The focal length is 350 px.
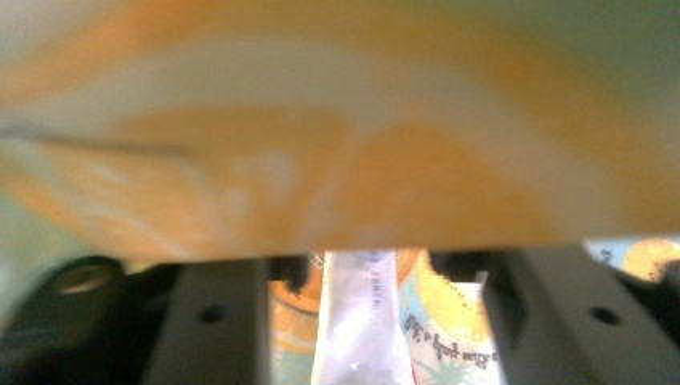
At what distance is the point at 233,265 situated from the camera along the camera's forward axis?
0.217 feet

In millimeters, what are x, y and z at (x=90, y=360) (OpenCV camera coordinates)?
(-35, 23, 48)

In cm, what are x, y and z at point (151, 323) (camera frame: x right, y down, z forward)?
(-3.4, 2.4, 6.2)

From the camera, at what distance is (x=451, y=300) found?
0.459ft

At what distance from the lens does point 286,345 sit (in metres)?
0.13

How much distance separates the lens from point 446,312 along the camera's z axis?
139 millimetres

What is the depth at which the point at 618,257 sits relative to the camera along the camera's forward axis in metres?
0.15

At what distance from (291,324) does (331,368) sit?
0.155 feet

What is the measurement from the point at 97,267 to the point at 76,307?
0.01 meters

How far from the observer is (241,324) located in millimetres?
52

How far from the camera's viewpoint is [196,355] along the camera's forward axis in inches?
1.82

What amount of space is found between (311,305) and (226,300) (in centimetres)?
8.1

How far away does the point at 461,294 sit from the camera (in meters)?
0.14
